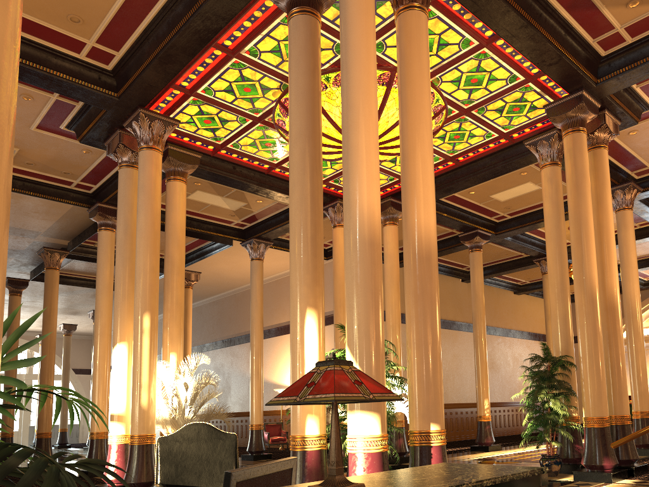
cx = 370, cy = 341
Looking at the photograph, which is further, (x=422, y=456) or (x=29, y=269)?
(x=29, y=269)

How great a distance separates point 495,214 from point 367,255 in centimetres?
1057

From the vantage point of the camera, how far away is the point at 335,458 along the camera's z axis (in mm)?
1741

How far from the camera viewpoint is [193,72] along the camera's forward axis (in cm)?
812

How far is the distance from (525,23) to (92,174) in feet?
29.0

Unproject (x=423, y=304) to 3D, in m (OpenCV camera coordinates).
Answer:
(0.55, -0.37, 5.43)

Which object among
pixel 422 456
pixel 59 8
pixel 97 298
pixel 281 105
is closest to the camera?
pixel 422 456

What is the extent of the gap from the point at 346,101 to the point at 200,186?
7.96 m

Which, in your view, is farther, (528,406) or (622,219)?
(622,219)

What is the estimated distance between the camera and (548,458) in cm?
864

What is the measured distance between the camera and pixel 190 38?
699 cm

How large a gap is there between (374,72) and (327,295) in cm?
1316

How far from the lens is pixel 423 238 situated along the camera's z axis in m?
5.52

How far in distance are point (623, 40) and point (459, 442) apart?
13.4 metres

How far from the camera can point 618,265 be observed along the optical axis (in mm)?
20329

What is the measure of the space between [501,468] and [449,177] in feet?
34.4

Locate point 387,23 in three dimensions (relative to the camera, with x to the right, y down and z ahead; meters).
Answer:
(0.20, -4.19, 7.26)

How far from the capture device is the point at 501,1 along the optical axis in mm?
6550

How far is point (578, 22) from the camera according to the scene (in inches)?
292

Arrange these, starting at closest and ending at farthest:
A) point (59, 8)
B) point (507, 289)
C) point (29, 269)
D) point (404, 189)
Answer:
point (404, 189) → point (59, 8) → point (29, 269) → point (507, 289)

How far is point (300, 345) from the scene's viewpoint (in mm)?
5404

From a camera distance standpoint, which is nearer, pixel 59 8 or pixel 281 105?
pixel 59 8

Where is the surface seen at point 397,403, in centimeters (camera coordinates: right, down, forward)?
(62, 128, 1137)
